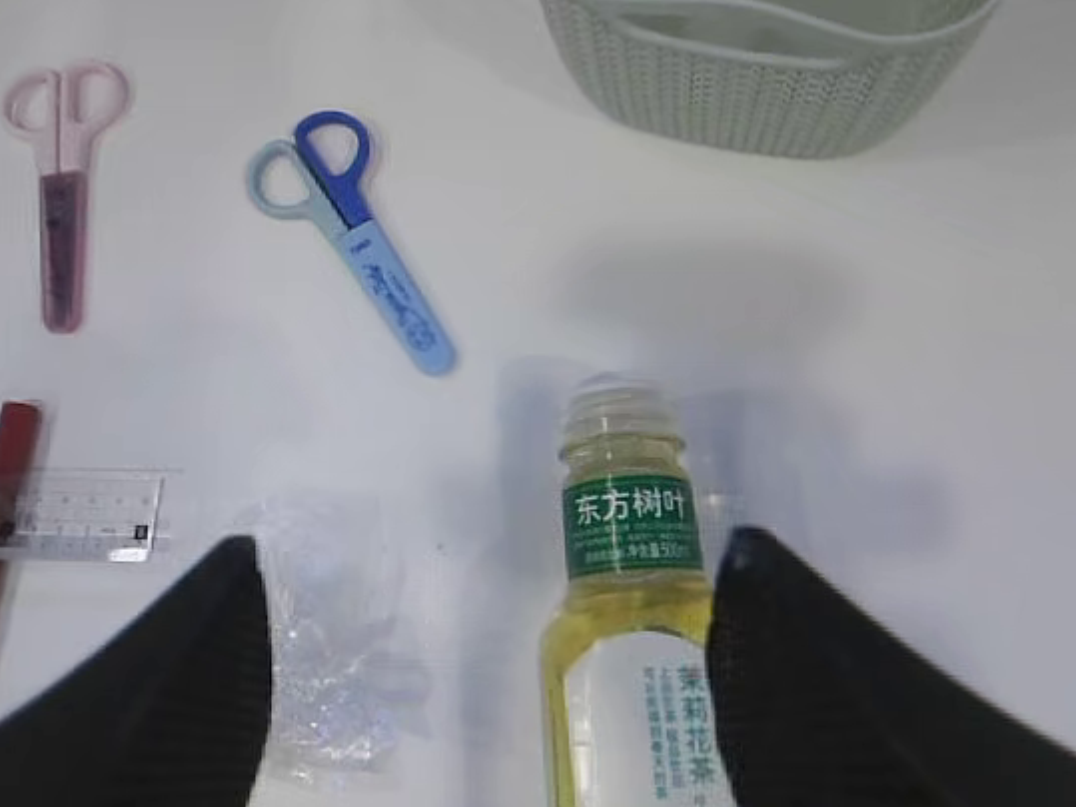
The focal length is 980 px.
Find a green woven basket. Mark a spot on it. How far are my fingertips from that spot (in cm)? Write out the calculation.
Where the fingertips would meet: pixel (483, 558), depth ≈ 12.1 cm
Green woven basket: pixel (769, 14), depth ≈ 27.4 cm
Ahead = object depth - fingertip depth = 27.4 - 12.1 = 15.3 cm
Right of the fingertips ≈ 7.8 cm
Down from the fingertips ≈ -12.0 cm
Total distance = √(ahead² + right² + down²) = √(15.3² + 7.8² + (-12.0)²) = 21.0 cm
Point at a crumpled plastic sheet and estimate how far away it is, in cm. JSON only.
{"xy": [332, 654], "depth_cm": 33.3}
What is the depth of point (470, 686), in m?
0.323
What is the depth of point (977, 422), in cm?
32.9
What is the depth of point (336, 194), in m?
0.385
